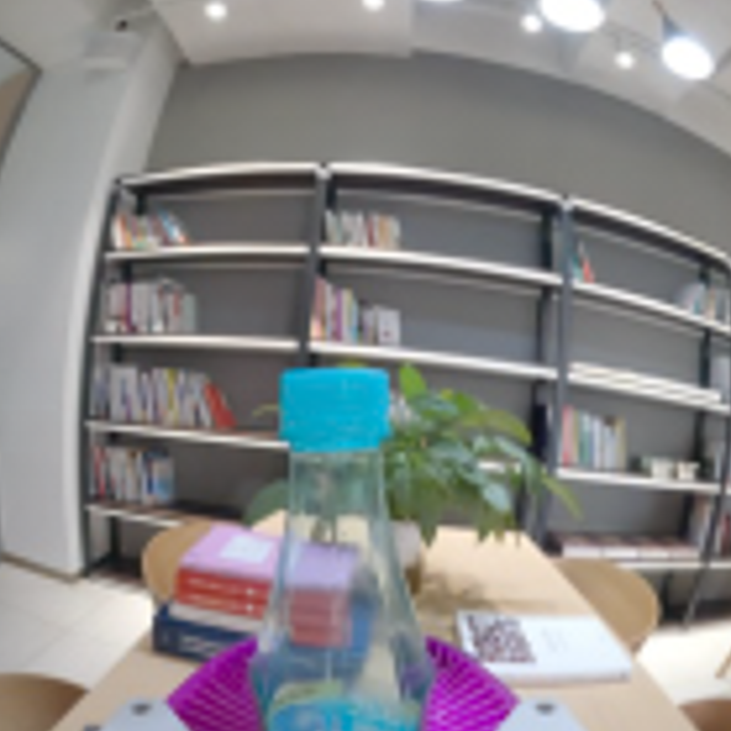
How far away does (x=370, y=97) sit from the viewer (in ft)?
7.430

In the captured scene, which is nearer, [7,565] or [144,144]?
[7,565]

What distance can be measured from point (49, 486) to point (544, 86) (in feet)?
11.496

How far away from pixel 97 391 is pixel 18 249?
949 millimetres

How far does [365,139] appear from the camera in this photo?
2.246 meters

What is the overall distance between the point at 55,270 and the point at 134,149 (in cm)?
82.7

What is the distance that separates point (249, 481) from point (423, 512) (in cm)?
174.8

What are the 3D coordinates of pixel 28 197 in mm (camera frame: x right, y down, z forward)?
(-1790, -1043, 1884)

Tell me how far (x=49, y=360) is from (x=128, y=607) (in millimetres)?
1225

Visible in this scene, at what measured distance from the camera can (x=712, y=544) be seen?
1.760 m

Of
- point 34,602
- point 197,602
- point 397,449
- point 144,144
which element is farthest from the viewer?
point 144,144

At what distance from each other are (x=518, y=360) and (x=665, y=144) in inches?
76.40

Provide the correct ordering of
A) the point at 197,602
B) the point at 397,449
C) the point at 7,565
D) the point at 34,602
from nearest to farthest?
the point at 197,602
the point at 397,449
the point at 34,602
the point at 7,565

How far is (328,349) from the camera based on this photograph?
1.906m

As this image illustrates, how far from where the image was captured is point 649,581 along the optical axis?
2060 millimetres

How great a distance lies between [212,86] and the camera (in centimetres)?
230.7

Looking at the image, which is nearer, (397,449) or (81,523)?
(397,449)

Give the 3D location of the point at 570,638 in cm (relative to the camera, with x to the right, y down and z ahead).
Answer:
(29.3, 35.8, 50.4)

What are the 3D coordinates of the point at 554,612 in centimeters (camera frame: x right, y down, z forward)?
(31.8, 38.5, 62.4)

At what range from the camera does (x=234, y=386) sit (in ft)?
7.130

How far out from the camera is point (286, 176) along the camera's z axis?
2032 millimetres

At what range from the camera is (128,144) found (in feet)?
6.752

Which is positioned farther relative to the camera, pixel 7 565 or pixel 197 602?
pixel 7 565
